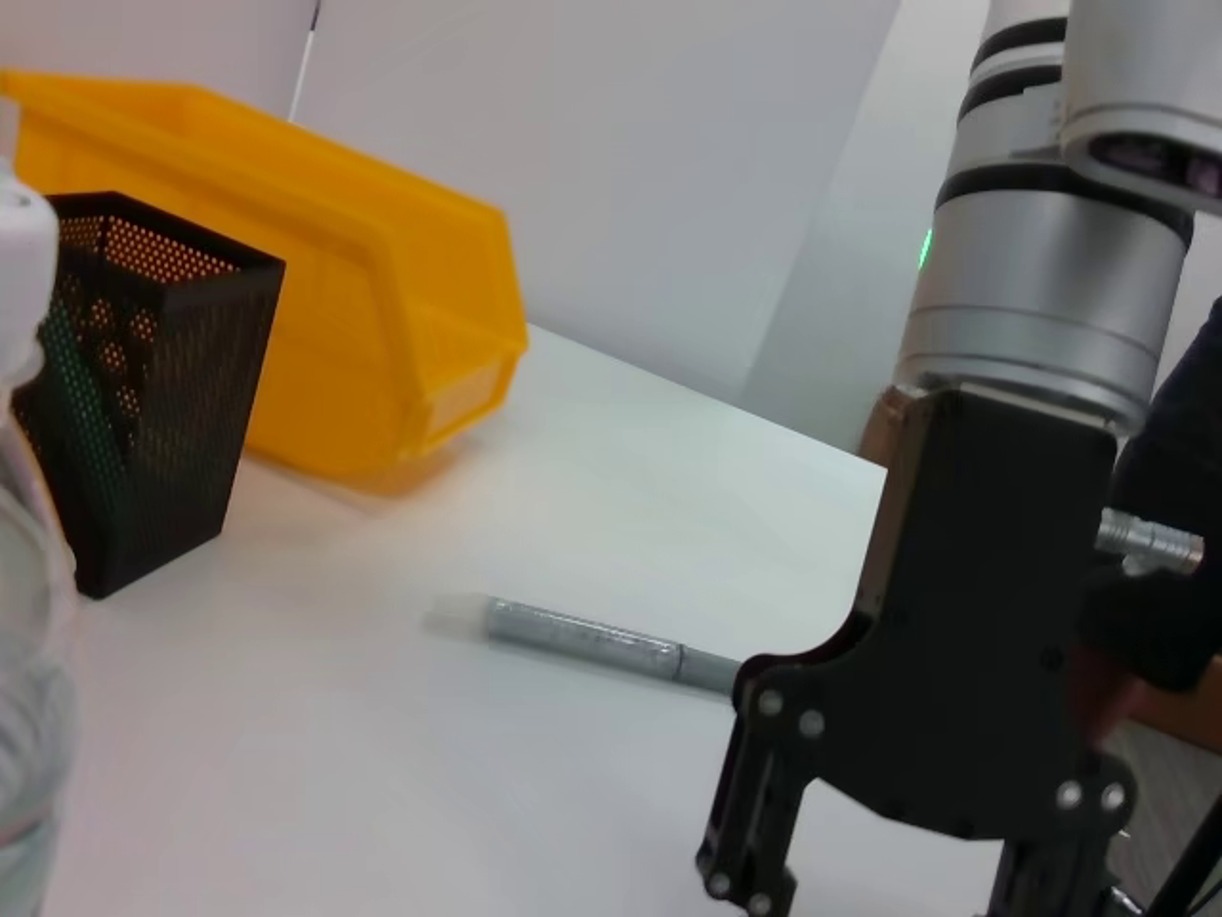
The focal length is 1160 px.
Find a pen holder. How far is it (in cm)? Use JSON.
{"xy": [134, 423], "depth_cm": 35.3}
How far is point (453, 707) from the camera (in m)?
0.386
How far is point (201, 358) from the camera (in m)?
0.371
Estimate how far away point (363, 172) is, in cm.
58.0
